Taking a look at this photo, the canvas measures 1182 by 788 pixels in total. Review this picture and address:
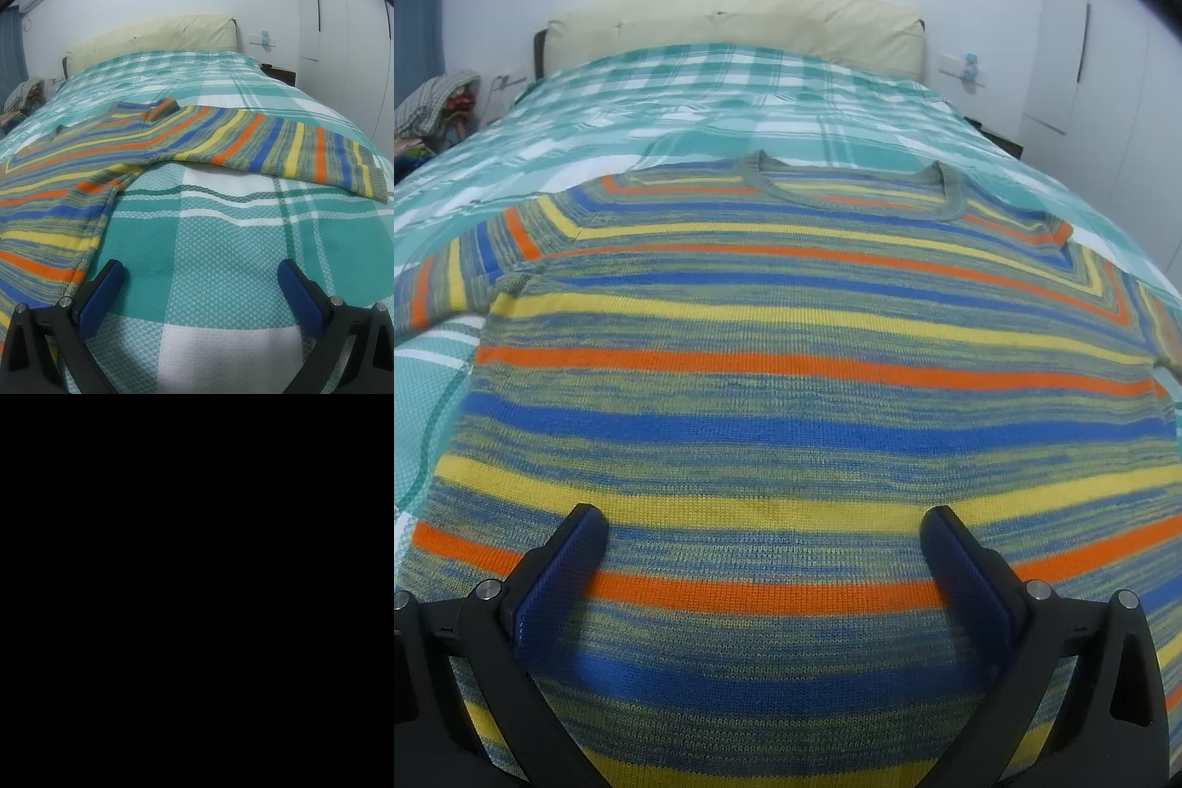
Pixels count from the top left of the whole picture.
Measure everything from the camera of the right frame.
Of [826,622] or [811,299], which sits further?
[811,299]

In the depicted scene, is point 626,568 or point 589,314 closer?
point 626,568

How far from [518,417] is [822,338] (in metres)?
0.11

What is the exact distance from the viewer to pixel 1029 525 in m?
0.10

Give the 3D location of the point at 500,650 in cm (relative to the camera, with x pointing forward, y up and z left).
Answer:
(3.8, -4.4, 4.8)

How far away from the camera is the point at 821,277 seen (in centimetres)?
16.3

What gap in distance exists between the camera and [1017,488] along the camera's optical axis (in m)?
0.10

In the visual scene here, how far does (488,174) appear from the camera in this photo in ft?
0.99

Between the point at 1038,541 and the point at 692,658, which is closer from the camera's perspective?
the point at 692,658

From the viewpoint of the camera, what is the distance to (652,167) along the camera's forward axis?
0.839ft

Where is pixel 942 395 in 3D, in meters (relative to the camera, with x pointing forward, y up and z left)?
(0.125, 0.000, -0.055)

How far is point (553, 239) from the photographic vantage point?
0.18 meters

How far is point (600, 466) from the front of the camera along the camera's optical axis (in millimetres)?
95

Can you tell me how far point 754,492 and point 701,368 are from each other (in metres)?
0.05

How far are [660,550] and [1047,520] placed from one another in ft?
0.39

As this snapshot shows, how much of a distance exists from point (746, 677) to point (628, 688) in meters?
0.03

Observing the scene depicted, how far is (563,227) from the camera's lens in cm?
18.6
